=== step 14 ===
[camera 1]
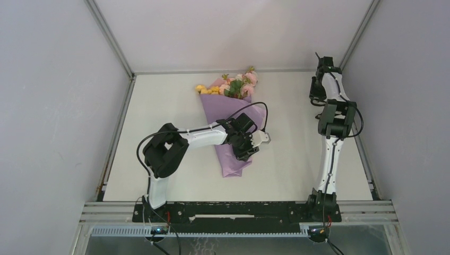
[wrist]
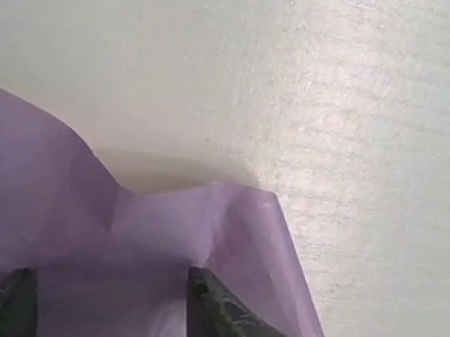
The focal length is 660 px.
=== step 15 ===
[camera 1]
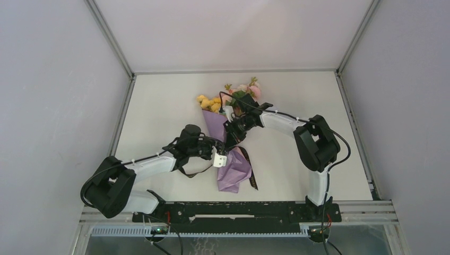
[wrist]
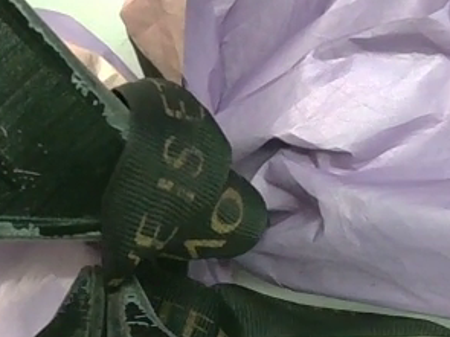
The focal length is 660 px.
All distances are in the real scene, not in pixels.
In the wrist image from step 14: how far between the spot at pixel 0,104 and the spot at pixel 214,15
Roughly 48 mm

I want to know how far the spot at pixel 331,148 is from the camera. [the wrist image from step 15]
Roughly 149 mm

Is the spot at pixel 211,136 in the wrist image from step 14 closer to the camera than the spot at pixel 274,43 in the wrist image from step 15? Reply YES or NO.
YES

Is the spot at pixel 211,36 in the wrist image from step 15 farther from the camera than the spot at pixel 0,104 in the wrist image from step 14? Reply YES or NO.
YES

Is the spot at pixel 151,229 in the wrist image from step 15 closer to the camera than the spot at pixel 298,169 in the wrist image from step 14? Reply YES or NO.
YES

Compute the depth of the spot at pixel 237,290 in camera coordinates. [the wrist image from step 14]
Roughly 157 mm

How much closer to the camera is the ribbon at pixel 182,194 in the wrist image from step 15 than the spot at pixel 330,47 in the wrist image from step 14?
21 mm

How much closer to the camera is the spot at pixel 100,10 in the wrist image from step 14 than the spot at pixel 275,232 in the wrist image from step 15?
21 mm

